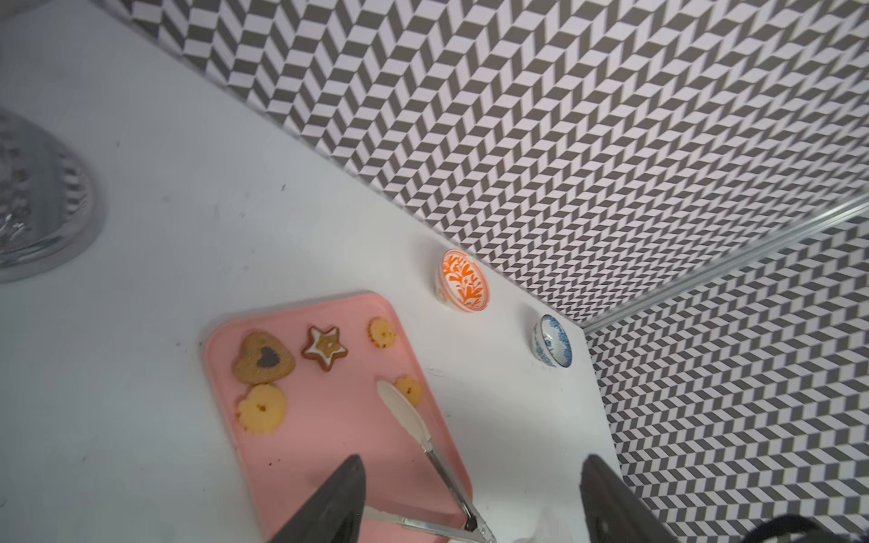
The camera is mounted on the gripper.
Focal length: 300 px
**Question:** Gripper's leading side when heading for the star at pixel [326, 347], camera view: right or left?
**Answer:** Left

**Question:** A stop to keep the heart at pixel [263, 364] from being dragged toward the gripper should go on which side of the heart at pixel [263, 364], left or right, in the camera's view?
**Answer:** Right

